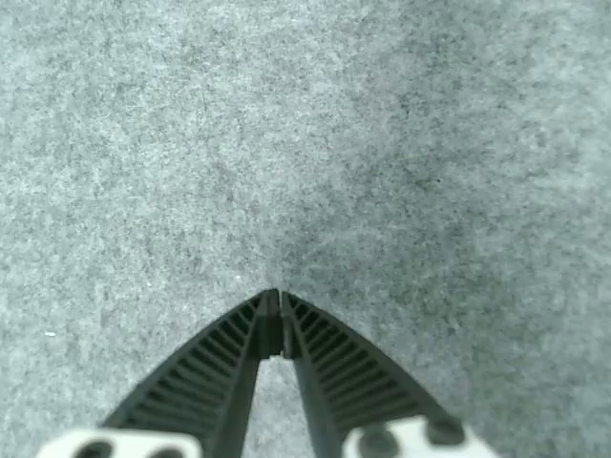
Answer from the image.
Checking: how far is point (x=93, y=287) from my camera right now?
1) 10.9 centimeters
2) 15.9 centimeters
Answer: 2) 15.9 centimeters
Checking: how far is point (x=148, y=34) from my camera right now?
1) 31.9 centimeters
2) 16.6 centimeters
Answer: 2) 16.6 centimeters
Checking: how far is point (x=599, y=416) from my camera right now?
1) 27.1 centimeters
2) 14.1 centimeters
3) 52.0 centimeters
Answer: 2) 14.1 centimeters
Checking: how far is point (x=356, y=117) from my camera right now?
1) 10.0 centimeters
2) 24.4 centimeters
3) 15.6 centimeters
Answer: 3) 15.6 centimeters
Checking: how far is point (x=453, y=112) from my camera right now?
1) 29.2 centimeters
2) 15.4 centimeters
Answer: 2) 15.4 centimeters
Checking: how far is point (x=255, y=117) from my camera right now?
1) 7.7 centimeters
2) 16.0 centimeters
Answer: 2) 16.0 centimeters
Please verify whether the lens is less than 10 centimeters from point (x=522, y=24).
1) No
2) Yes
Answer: 1) No
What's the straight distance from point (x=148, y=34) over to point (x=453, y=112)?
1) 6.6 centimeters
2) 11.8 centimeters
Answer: 2) 11.8 centimeters
